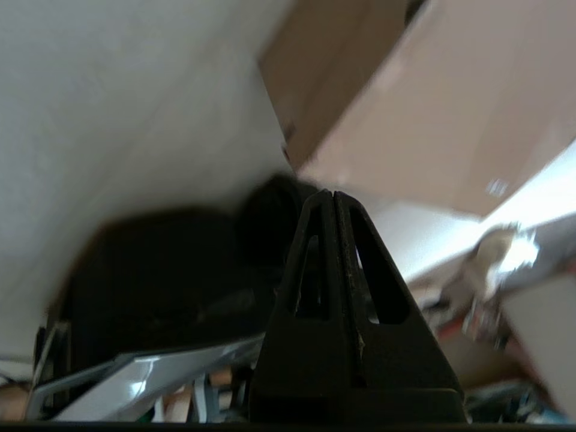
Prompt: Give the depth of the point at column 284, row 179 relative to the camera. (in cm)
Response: 58.5 centimetres.

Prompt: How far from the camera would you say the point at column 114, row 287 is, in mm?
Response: 506 millimetres.

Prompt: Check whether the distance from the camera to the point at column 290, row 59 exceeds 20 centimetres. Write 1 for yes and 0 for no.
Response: 1

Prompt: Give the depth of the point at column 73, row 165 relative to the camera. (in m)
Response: 0.481 metres.

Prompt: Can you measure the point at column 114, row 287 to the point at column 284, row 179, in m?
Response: 0.275 metres.

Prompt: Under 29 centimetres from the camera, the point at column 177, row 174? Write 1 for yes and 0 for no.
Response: 0

